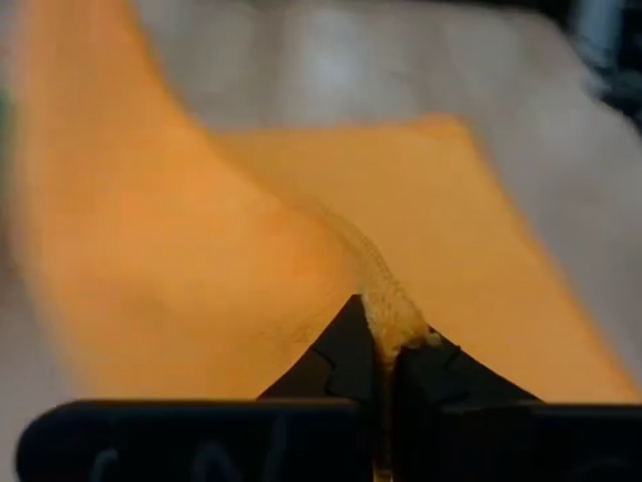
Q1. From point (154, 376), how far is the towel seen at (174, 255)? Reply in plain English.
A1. 6.1 cm

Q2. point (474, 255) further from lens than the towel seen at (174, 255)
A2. Yes.

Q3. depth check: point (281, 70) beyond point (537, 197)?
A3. Yes.

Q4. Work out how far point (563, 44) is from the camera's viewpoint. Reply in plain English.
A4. 46.1 cm.

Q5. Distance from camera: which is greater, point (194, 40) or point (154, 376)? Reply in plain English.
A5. Point (194, 40) is farther.

